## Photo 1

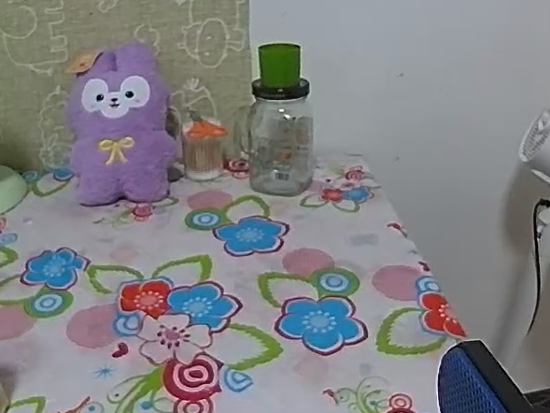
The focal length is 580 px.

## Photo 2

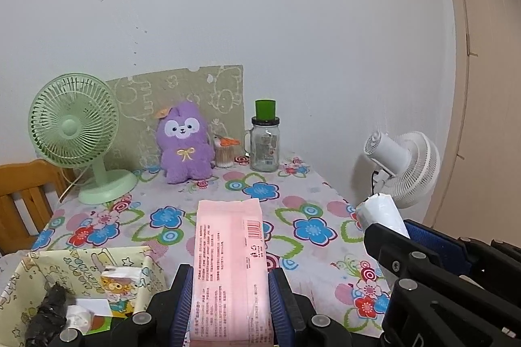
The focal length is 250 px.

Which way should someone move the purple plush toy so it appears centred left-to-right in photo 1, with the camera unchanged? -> right
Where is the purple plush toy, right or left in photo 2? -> left
